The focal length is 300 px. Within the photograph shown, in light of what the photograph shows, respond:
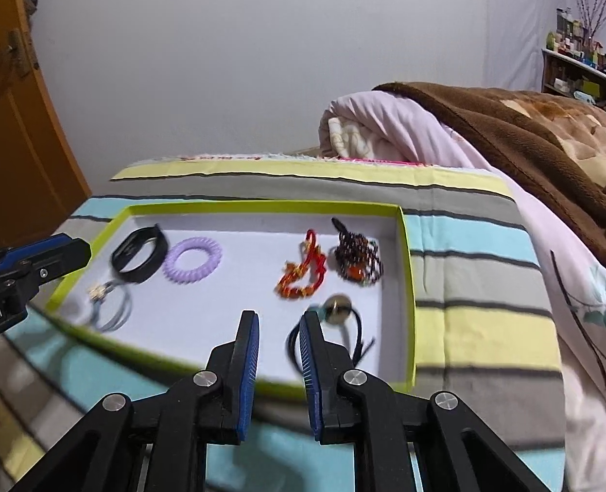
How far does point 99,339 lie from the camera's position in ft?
0.542

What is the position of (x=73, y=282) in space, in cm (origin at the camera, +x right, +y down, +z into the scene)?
(-20.7, 3.4, 21.2)

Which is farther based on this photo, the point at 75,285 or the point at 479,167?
the point at 479,167

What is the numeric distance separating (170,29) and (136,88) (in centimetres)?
27.9

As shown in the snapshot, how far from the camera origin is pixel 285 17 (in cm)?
92.4

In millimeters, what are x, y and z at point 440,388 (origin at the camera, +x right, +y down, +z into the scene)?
(83, 84, 150)

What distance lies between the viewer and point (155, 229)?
269 millimetres

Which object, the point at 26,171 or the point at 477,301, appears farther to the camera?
the point at 26,171

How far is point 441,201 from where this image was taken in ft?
0.907

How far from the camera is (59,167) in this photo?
2.450 ft

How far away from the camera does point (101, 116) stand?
3.182 feet

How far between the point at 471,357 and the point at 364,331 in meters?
0.074

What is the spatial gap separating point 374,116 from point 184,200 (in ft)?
1.269

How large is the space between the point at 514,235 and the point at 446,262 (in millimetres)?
91

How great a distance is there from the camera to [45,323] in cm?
20.6

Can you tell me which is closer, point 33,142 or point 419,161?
point 419,161

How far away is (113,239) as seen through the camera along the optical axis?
0.869 ft
